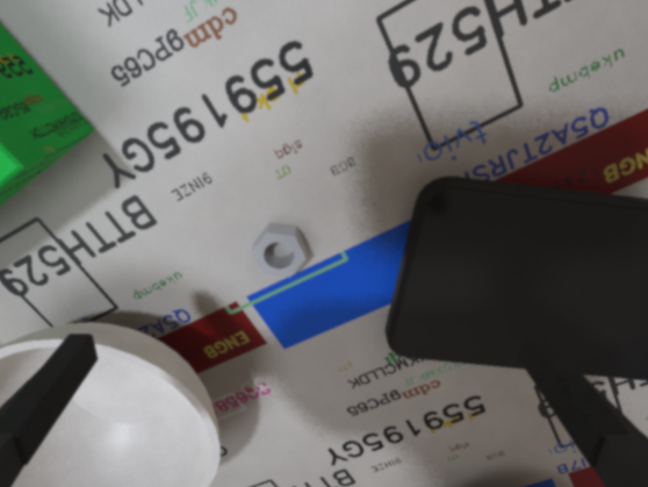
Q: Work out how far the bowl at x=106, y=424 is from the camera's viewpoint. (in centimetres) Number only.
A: 18.8
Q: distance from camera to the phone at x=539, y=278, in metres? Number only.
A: 0.155
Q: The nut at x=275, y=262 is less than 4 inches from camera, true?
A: Nope.
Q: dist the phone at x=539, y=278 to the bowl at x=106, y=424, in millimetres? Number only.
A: 183
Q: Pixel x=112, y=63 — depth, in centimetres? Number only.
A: 12.7
